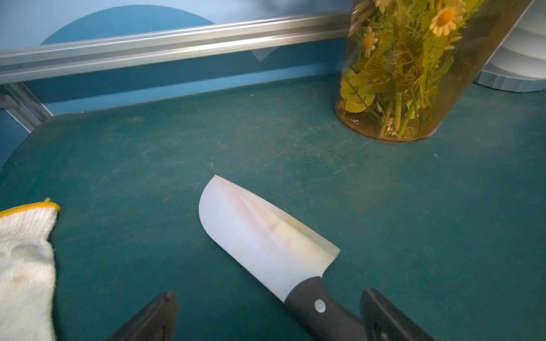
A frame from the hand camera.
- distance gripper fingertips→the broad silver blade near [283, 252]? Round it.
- 6 centimeters
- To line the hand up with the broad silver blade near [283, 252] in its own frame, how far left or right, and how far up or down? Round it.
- right 1 centimeter, then down 3 centimeters
